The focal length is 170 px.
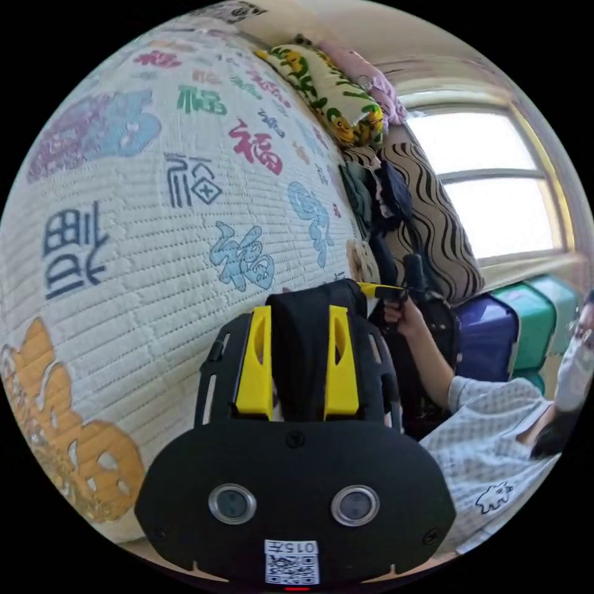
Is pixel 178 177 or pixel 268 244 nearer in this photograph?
pixel 178 177

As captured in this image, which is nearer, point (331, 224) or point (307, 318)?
point (307, 318)

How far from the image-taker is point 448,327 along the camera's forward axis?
2.529ft

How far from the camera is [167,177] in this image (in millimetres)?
154

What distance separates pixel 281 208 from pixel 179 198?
216 millimetres

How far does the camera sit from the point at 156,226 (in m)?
0.148

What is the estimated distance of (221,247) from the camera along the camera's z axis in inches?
8.65

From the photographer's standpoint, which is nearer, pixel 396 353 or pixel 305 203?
pixel 305 203

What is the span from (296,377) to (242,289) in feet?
0.509

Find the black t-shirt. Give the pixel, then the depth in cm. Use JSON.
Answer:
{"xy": [306, 358], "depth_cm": 25.8}

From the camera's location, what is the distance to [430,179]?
2.986 ft

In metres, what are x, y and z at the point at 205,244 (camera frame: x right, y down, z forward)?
(-0.121, -0.077, 0.200)

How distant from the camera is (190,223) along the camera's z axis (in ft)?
0.603

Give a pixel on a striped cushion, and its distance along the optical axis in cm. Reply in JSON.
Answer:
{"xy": [433, 216], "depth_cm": 97.1}

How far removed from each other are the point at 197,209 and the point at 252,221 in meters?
0.098

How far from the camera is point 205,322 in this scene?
19.5 cm

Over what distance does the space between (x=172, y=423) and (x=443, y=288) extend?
5.207 feet

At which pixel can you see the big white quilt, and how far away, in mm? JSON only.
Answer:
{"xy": [154, 247], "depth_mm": 148}

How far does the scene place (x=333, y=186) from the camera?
65.4cm

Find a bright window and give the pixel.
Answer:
(489, 185)

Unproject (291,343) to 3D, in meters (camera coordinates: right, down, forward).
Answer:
(-0.012, 0.058, 0.253)
